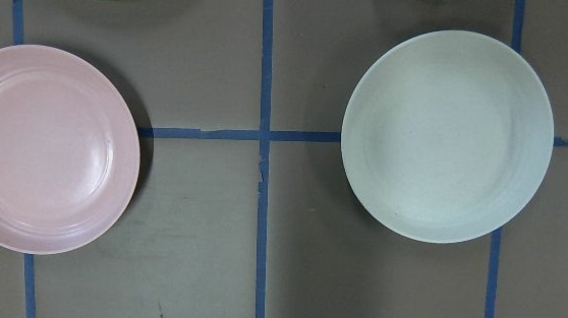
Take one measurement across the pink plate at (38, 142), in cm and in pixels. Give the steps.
Actual size: about 20.2 cm
Edge pixels: (38, 46), (38, 253)
Size in the image = 253 - 46 = 207 px
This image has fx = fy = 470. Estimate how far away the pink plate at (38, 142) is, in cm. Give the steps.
Distance from the camera = focal length * actual size / size in the image = 470 * 20.2 / 207 = 45.9 cm
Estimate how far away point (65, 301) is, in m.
0.501
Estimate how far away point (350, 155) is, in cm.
45.4
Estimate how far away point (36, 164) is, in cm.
47.8
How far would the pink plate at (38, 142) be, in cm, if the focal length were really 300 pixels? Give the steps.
Distance from the camera = focal length * actual size / size in the image = 300 * 20.2 / 207 = 29.3 cm
